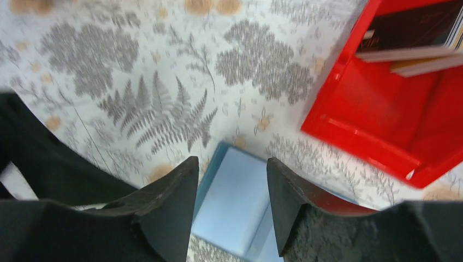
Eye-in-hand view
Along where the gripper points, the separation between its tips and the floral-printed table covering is 16.4 centimetres.
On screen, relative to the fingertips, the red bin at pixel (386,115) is higher.
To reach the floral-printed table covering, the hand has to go left.
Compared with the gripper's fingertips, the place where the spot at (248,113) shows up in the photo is higher.
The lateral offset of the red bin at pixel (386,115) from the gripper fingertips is 16.5 centimetres right.
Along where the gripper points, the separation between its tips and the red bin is 9.5 centimetres.
